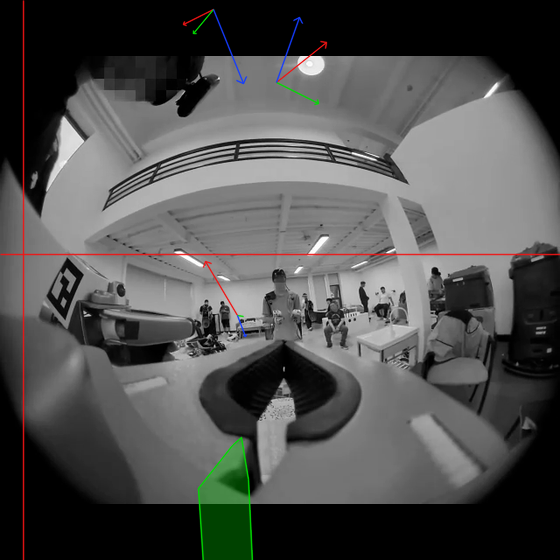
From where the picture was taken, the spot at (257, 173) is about 127 centimeters away.
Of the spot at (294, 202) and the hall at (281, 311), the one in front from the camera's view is the hall at (281, 311).
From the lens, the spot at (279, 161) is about 135 centimeters away.
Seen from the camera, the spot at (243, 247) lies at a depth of 334 centimeters.
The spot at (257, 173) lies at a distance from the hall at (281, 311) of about 168 centimeters.
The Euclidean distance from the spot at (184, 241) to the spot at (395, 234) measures 360 centimeters.
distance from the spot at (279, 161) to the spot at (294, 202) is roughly 71 centimeters
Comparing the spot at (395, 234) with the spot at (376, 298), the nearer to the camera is the spot at (395, 234).
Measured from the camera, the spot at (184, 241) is 217 centimeters away.
